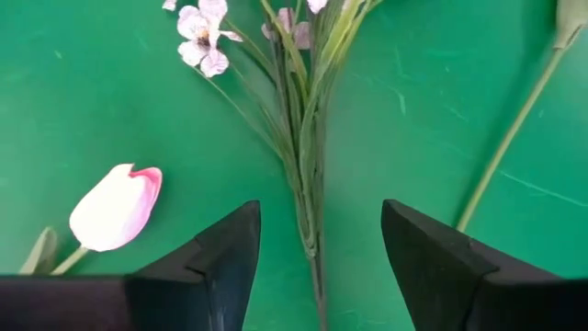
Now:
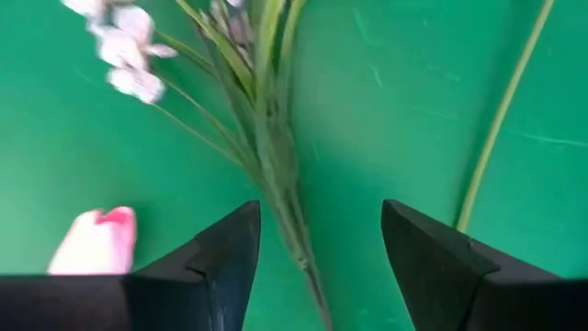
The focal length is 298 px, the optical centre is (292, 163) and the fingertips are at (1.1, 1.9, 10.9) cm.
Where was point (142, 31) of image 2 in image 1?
[216, 15]
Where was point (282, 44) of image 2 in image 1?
[339, 55]
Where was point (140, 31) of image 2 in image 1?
[214, 14]
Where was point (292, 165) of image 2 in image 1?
[318, 161]
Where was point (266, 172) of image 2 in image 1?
[302, 158]
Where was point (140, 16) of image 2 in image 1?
[218, 1]
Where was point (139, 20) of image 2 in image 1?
[216, 4]
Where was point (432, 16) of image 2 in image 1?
[454, 65]
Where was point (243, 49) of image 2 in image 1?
[297, 53]
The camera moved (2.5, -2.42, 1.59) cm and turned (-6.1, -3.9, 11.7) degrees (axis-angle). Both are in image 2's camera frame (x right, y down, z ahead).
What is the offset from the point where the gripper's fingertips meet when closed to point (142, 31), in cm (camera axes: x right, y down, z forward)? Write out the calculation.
In image 1: (216, 15)
Lens distortion: small
Without the rotation = (216, 15) rotated by (6.1, 3.9, -11.7) degrees = (201, -6)
Disparity in x = 201 − 142 = 59 px
Pixels from centre = 201 − 292 = -91 px
Depth = (focal length × move right − pixels from centre × move ahead) ÷ disparity = (298 × 2.5 − (-91) × 1.59) ÷ 59 = (745 − (-144.69)) ÷ 59 = 889.69 ÷ 59 = 15.1 cm
Right of the camera = (x − centre x) × depth ÷ focal length = (142 − 292) × 15.1 ÷ 298 = -7.6 cm
Down from the camera = (y − centre y) × depth ÷ focal length = (31 − 163) × 15.1 ÷ 298 = -6.7 cm
Offset = (right, down, depth) − fingertips = (-7.6, -6.7, 15.1) − (1.1, 1.9, 10.9) = (-8.7, -8.6, 4.2) cm
Between the fingers? no
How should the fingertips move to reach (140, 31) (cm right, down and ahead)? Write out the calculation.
In image 1: (214, 14)
Lens distortion: small
Without the rotation = (214, 14) rotated by (6.1, 3.9, -11.7) degrees = (199, -6)
Disparity in x = 199 − 140 = 59 px
Pixels from centre = 199 − 292 = -93 px
Depth = (focal length × move right − pixels from centre × move ahead) ÷ disparity = (298 × 2.5 − (-93) × 1.59) ÷ 59 = (745 − (-147.87)) ÷ 59 = 892.87 ÷ 59 = 15.1 cm
Right of the camera = (x − centre x) × depth ÷ focal length = (140 − 292) × 15.1 ÷ 298 = -7.7 cm
Down from the camera = (y − centre y) × depth ÷ focal length = (31 − 163) × 15.1 ÷ 298 = -6.7 cm
Offset = (right, down, depth) − fingertips = (-7.7, -6.7, 15.1) − (1.1, 1.9, 10.9) = (-8.8, -8.6, 4.2) cm
Between the fingers? no
